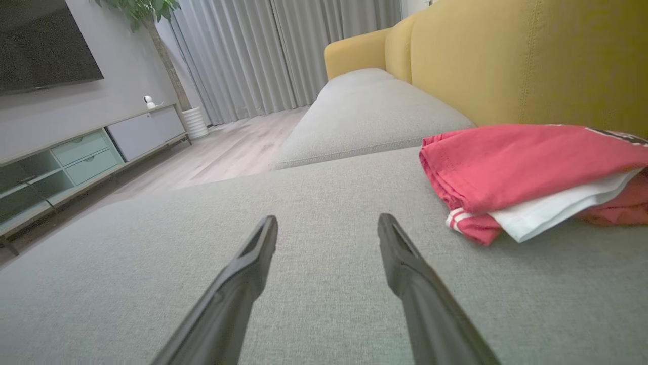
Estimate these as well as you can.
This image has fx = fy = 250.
[request] Tell me if the spot at pixel (73, 47) is farther away than the TV cabinet seen at (76, 156). (Y/N)
[reply] Y.
[request] Relative to the camera, is the spot at pixel (537, 112) farther off than the garment seen at (526, 172)? (Y/N)
[reply] Y.
[request] Depth reading at the spot at pixel (404, 291)?
[reply] 8.0 centimeters.
[request] Quick one: the spot at pixel (106, 341) or the spot at pixel (571, 341), which is farther out from the camera?
[reply] The spot at pixel (106, 341).
[request] Less than 10 centimeters between the lens and the spot at pixel (356, 301)? (Y/N)
[reply] N.
